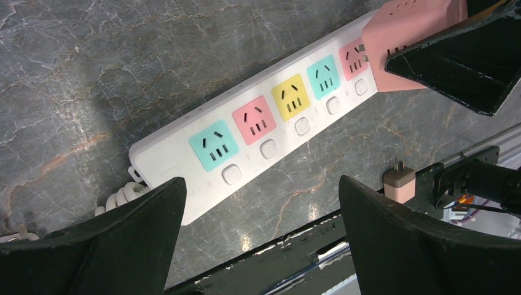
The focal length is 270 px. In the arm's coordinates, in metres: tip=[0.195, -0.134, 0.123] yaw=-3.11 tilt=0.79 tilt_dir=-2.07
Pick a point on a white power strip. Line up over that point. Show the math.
White power strip: pixel (219, 145)
Going straight down, the gripper lands at: (215, 150)
Offset right in the image ≈ 0.004 m
Offset up in the image ≈ 0.004 m
Image right, in the arm's axes = (cos(yaw), sin(yaw)) = (cos(-3.11), sin(-3.11)) = (-1.000, -0.032)
Image up, in the arm's axes = (-sin(yaw), cos(yaw)) = (0.032, -1.000)
Move = offset right × image right + offset up × image up = 0.004 × (-1.000, -0.032) + 0.004 × (0.032, -1.000) = (-0.004, -0.004) m
Goal = tip + move = (0.195, -0.134) + (-0.004, -0.004) = (0.191, -0.138) m
Distance to move = √((-0.004)² + (-0.004)²) = 0.006 m
Lined up before the move (within 0.02 m)? 0.006 < 0.02, so yes
